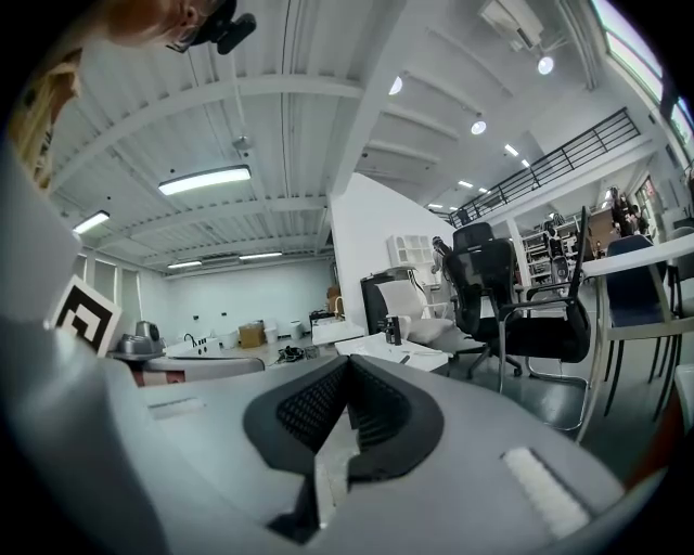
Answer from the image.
**Question:** Identify whichever of pixel column 264, row 185 and the table seen at column 381, row 346 lies farther from the camera. Answer in a sentence.
**Answer:** Of pixel column 264, row 185 and the table seen at column 381, row 346, the camera is farther from pixel column 264, row 185.

**Question:** Give the depth of pixel column 200, row 250 relative to the camera. In centimetres, please. No need to be exact. Answer in a sentence.
**Answer:** Pixel column 200, row 250 is at a depth of 356 centimetres.

**Question:** What distance separates pixel column 265, row 335 from the camera in centimetres? No need to be exact. Answer in a sentence.
**Answer:** The range from the camera to pixel column 265, row 335 is 477 centimetres.

**Question:** What's the camera's distance to pixel column 210, row 300 in centimetres? No need to be exact. Answer in a sentence.
**Answer:** The estimated depth of pixel column 210, row 300 from the camera is 444 centimetres.

**Question:** Is it more than 200 centimetres from the camera to pixel column 351, row 330? Answer yes or no.
**Answer:** no

**Question:** The table seen at column 381, row 346 to pixel column 265, row 335, how far in centimetres? No need to be exact. Answer in a sentence.
**Answer:** Pixel column 265, row 335 lies at a distance from the table seen at column 381, row 346 of about 501 centimetres.

**Question:** What's the distance to pixel column 475, row 185 from the camera position in centimetres? No need to be exact. Answer in a sentence.
**Answer:** The range from the camera to pixel column 475, row 185 is 506 centimetres.

**Question:** Depth of pixel column 214, row 223 from the viewer in centimetres? No need to be exact. Answer in a sentence.
**Answer:** In this image, the depth of pixel column 214, row 223 is roughly 273 centimetres.

